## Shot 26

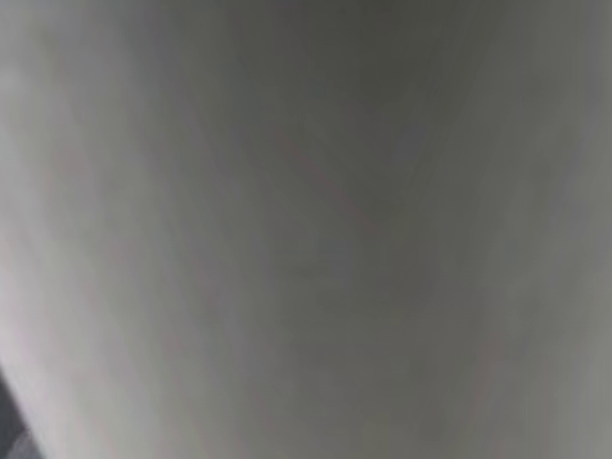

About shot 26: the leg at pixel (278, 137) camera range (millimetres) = 45
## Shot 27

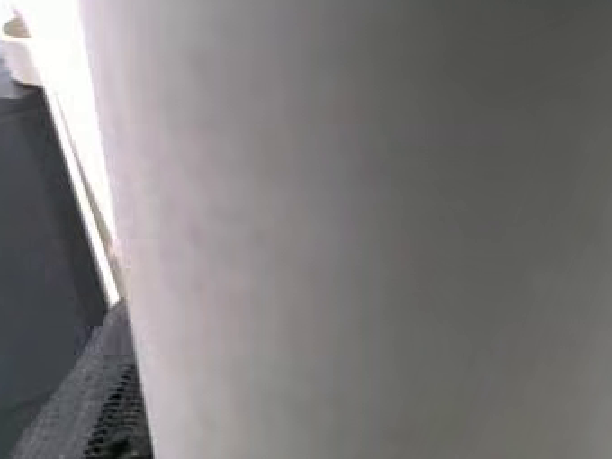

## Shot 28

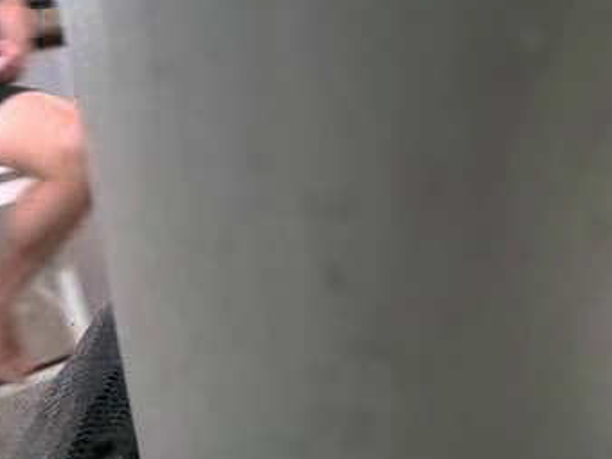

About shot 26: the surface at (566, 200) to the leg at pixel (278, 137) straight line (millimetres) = 19
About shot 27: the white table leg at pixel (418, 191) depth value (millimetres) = 48
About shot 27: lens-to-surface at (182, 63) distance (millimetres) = 47
